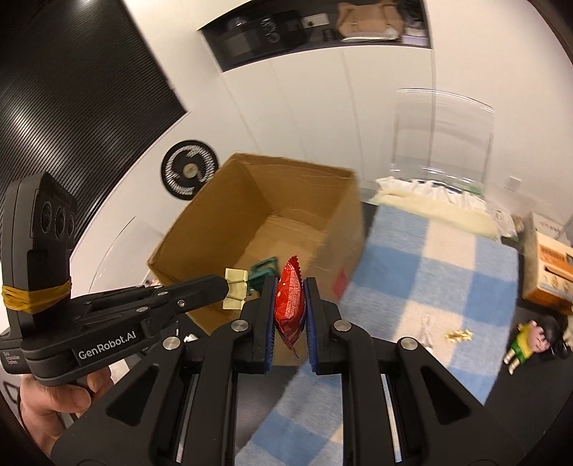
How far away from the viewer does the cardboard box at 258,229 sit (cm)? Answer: I'd estimate 57.4cm.
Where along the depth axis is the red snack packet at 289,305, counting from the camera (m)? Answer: Depth: 0.095m.
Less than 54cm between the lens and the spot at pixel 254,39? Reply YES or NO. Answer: NO
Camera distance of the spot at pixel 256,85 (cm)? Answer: Looks like 117.0cm.
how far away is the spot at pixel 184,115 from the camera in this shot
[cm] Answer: I'd say 112.6cm.
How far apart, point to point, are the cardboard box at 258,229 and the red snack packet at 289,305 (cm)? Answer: Somewhere around 48.5cm.
